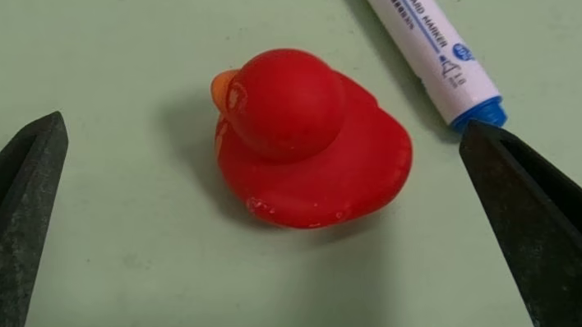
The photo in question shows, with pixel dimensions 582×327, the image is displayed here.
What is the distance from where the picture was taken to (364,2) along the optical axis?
187mm

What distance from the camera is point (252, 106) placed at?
124 mm

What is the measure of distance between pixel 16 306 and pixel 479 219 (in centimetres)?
13.3

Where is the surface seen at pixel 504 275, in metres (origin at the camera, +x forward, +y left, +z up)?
(0.165, -0.061, -0.032)

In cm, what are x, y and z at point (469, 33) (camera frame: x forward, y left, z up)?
(19.2, -6.1, 4.5)

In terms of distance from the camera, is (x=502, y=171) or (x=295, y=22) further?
(x=295, y=22)

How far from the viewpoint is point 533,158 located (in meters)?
0.108

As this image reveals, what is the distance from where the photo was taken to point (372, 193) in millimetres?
140

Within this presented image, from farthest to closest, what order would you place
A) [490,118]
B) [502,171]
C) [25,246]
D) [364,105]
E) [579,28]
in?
[579,28] → [490,118] → [364,105] → [502,171] → [25,246]

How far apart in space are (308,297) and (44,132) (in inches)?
3.33

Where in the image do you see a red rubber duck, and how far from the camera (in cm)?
[311,140], 12.8 cm

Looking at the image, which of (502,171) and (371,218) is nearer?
(502,171)

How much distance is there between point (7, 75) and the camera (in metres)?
0.152

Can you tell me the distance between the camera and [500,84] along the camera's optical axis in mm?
187

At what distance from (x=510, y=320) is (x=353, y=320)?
0.045 m

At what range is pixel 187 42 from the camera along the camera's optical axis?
0.168 meters

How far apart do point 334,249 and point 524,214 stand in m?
0.064

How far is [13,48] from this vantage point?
0.155m
